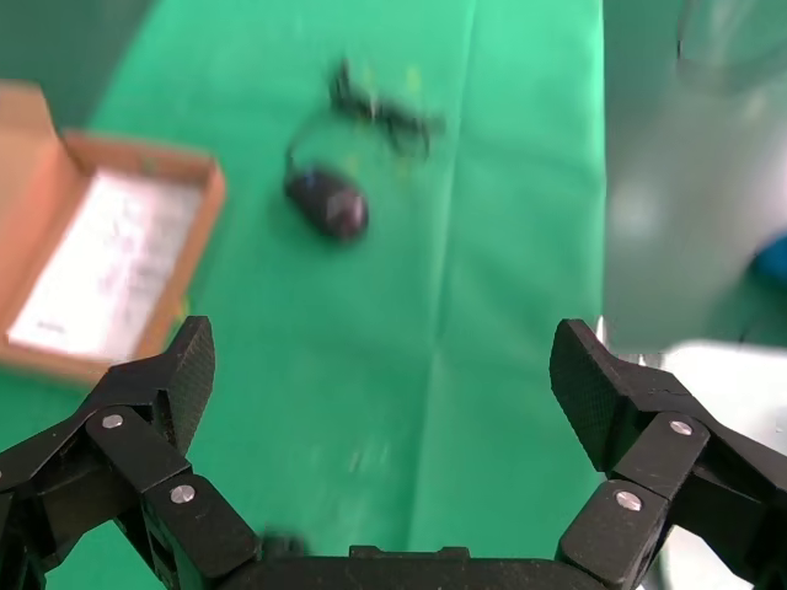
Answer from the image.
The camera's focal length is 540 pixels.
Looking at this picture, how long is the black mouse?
8.4 cm
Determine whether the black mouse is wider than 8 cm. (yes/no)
no
